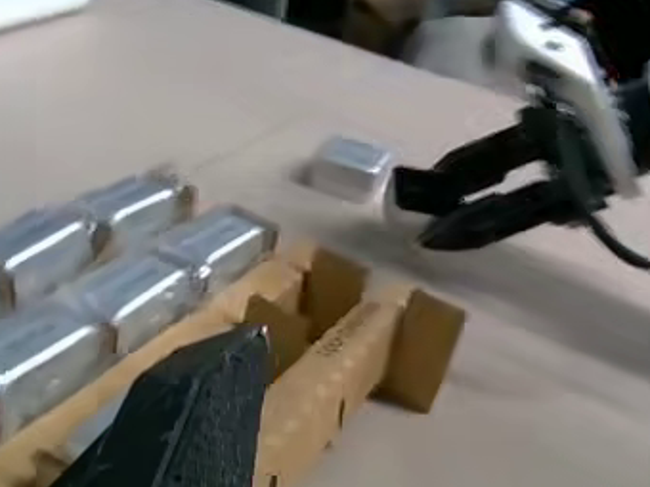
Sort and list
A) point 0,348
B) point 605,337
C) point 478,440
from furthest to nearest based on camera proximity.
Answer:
point 605,337 > point 478,440 > point 0,348

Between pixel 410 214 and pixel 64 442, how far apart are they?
9.04 inches

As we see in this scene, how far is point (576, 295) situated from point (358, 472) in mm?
186

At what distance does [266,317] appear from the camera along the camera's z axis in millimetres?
280

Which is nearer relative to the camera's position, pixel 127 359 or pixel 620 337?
pixel 127 359

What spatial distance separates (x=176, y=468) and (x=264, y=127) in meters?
0.467

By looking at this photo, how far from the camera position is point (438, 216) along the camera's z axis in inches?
15.41

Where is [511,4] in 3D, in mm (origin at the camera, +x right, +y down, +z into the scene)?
(79, -101, 317)

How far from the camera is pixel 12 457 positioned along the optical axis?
210 millimetres

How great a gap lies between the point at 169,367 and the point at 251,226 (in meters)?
0.231

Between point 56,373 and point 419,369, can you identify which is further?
point 419,369

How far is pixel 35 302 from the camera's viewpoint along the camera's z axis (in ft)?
0.812

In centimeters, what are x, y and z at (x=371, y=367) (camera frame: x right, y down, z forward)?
(1.8, 4.8, 28.7)

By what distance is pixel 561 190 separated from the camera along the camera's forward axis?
33.8cm

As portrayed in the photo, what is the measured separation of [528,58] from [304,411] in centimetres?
17.0

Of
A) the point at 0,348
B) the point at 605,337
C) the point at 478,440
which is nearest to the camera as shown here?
the point at 0,348

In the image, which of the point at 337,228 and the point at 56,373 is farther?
the point at 337,228

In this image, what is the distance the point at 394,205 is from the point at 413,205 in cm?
1.0

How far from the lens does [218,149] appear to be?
0.475 m

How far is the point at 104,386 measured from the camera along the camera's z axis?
23.5 cm

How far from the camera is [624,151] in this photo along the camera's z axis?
0.329m

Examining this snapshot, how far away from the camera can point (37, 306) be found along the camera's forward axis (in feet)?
0.807

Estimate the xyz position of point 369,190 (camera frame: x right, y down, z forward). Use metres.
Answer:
(0.027, -0.031, 0.453)
